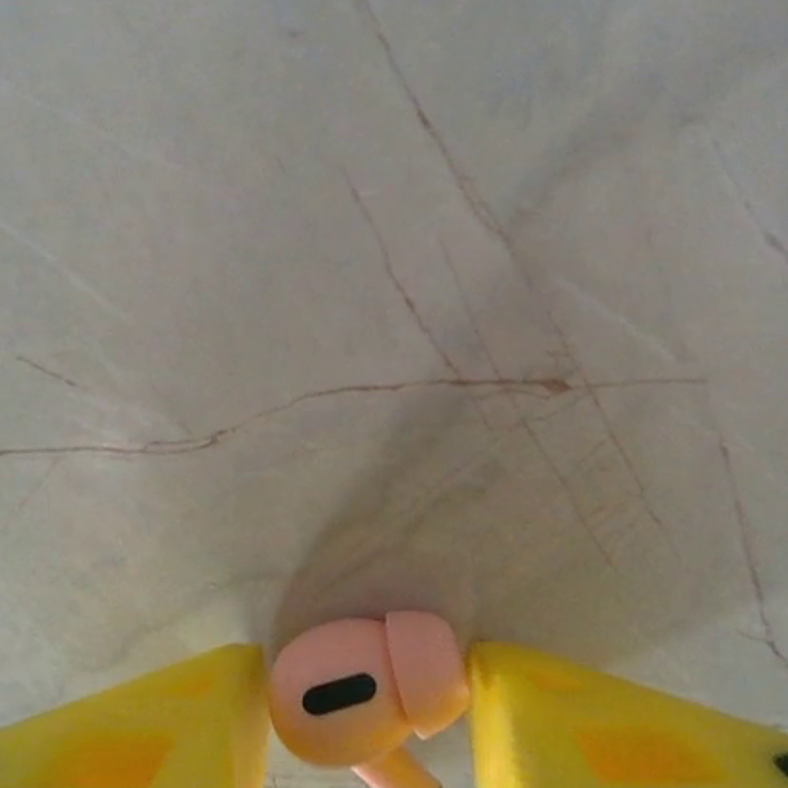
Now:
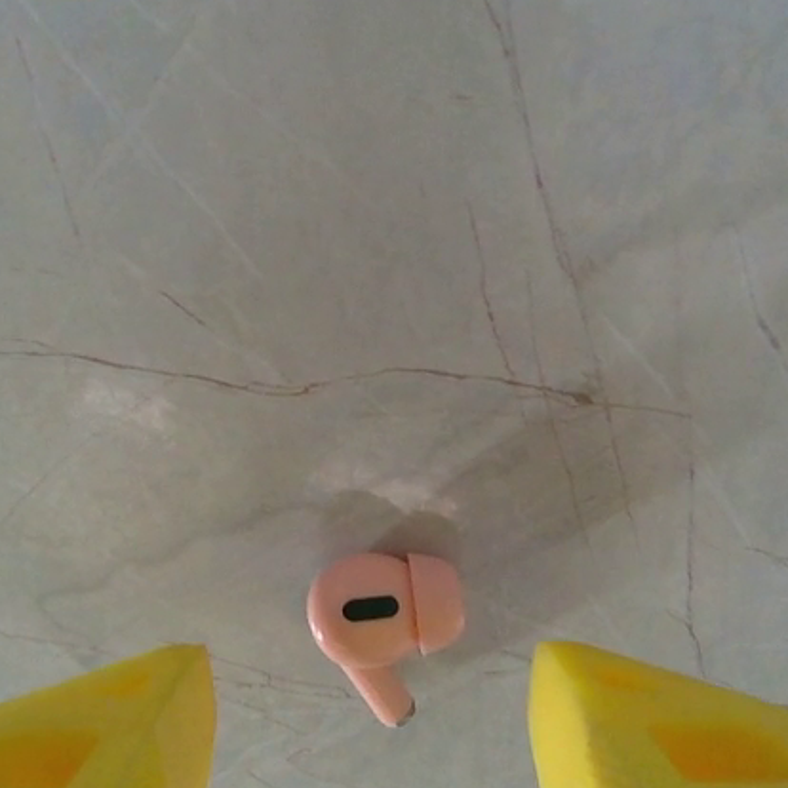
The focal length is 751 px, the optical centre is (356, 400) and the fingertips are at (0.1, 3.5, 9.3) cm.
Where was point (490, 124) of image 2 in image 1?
[339, 60]
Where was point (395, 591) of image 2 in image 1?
[370, 666]
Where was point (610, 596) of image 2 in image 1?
[657, 623]
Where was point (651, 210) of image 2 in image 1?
[581, 122]
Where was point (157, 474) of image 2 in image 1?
[77, 568]
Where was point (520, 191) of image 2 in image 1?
[403, 136]
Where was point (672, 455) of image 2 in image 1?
[693, 434]
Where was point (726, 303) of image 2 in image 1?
[714, 223]
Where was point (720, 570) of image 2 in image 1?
out of view
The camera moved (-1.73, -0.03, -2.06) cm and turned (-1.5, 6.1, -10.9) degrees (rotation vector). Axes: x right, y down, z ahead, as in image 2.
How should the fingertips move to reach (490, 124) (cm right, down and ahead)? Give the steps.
In image 1: (339, 60)
Lens distortion: small
With the camera's turn undone = (339, 60) rotated by (1.5, -6.1, 10.9) degrees = (326, 30)
Disparity in x = 326 - 490 = -164 px
Pixels from centre = 326 - 356 = -30 px
Depth = (focal length × move right - pixels from centre × move ahead) / disparity = (751 × (-1.73) - (-30) × (-2.06)) / (-164) = (-1299.23 - 61.8) / (-164) = -1361.03 / (-164) = 8.3 cm
Right of the camera = (x - centre x) × depth / focal length = (490 - 356) × 8.3 / 751 = 1.5 cm
Down from the camera = (y - centre y) × depth / focal length = (124 - 400) × 8.3 / 751 = -3.1 cm
Offset = (right, down, depth) - fingertips = (1.5, -3.1, 8.3) - (0.1, 3.5, 9.3) = (1.4, -6.6, -1.0) cm
Is that point where the fingertips would close? no
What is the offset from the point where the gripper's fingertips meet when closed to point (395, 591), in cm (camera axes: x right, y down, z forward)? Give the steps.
In image 1: (370, 666)
Lens distortion: small
With the camera's turn undone = (370, 666) rotated by (1.5, -6.1, 10.9) degrees = (242, 636)
Disparity in x = 242 - 395 = -153 px
Pixels from centre = 242 - 356 = -114 px
Depth = (focal length × move right - pixels from centre × move ahead) / disparity = (751 × (-1.73) - (-114) × (-2.06)) / (-153) = (-1299.23 - 234.84) / (-153) = -1534.07 / (-153) = 10.0 cm
Right of the camera = (x - centre x) × depth / focal length = (395 - 356) × 10.0 / 751 = 0.5 cm
Down from the camera = (y - centre y) × depth / focal length = (591 - 400) × 10.0 / 751 = 2.5 cm
Offset = (right, down, depth) - fingertips = (0.5, 2.5, 10.0) - (0.1, 3.5, 9.3) = (0.4, -1.0, 0.7) cm
Is that point where the fingertips would close? maybe
